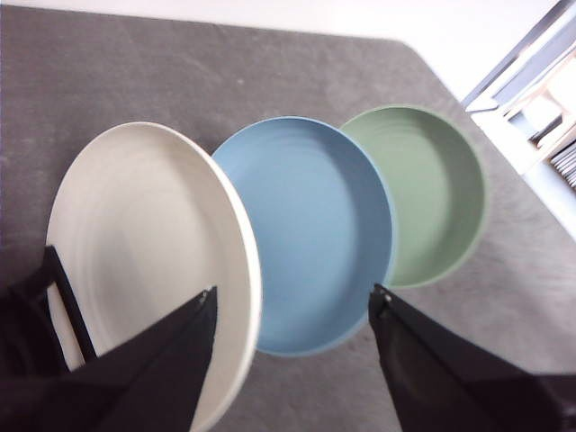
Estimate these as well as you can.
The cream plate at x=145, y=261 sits 297 mm from the camera.
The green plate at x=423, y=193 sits 453 mm from the camera.
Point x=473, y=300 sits 579 mm from the camera.
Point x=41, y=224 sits 371 mm from the camera.
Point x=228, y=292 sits 239 mm from the camera.
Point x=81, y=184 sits 307 mm from the camera.
